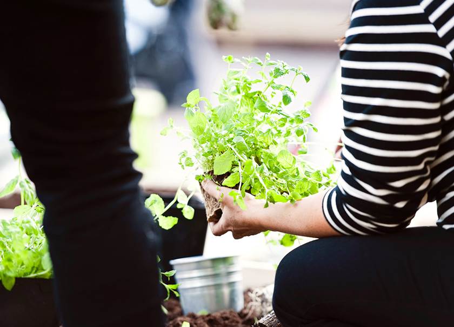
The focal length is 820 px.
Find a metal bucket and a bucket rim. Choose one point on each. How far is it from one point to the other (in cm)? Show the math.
Metal bucket: pixel (209, 283), depth ≈ 153.0 cm
Bucket rim: pixel (199, 259), depth ≈ 150.1 cm
Offset across the image ≈ 5.3 cm
Depth offset = 153.0 - 150.1 = 2.9 cm
Total distance = sqrt(offset across the image^2 + depth offset^2) = sqrt(5.3^2 + 2.9^2) = 6.0 cm
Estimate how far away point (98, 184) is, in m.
0.802
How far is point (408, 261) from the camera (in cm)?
97.0
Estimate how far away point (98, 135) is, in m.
0.794
